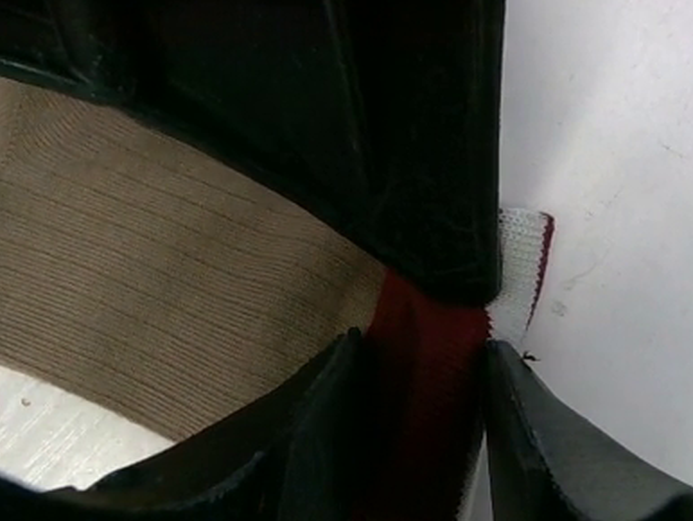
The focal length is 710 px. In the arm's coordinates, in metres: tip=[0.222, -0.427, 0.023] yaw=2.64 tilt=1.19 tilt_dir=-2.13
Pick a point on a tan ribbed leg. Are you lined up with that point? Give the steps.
Tan ribbed leg: pixel (67, 247)
Going straight down, the gripper lands at: (421, 354)
Gap right in the picture ~ -0.079 m
Gap up in the picture ~ 0.022 m
Picture right, in the arm's axes = (cos(yaw), sin(yaw)) = (cos(2.64), sin(2.64)) = (-0.877, 0.481)
Picture up, in the arm's axes = (-sin(yaw), cos(yaw)) = (-0.481, -0.877)
Move = gap right * picture right + gap up * picture up = -0.079 * (-0.877, 0.481) + 0.022 * (-0.481, -0.877) = (0.059, -0.057) m
New position = tip + move = (0.222, -0.427) + (0.059, -0.057) = (0.281, -0.484) m
Distance to move = sqrt(0.059**2 + (-0.057)**2) = 0.082 m
Lined up (within 0.02 m)? 0.082 >= 0.02, so no
